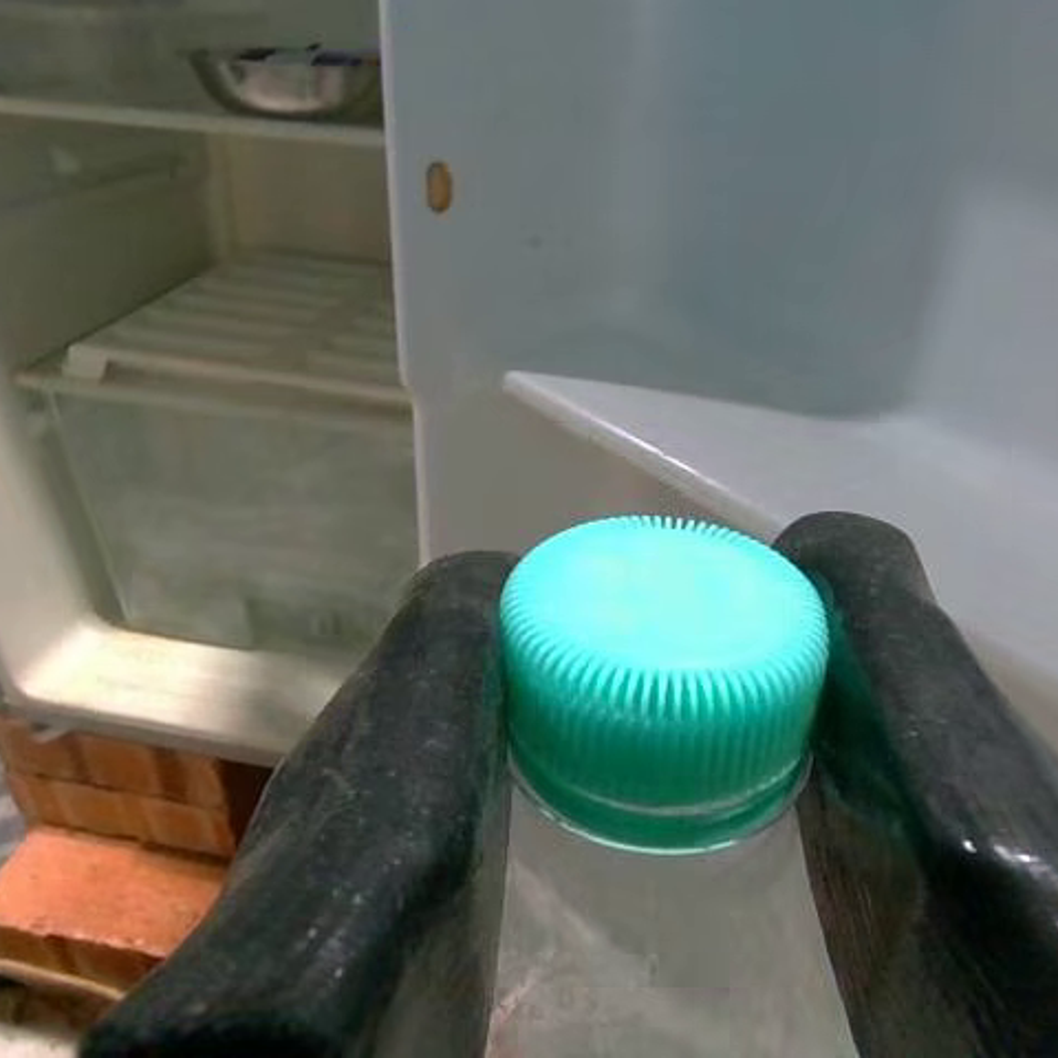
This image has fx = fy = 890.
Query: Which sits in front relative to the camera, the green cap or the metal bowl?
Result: green cap
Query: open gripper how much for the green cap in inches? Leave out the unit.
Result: 1
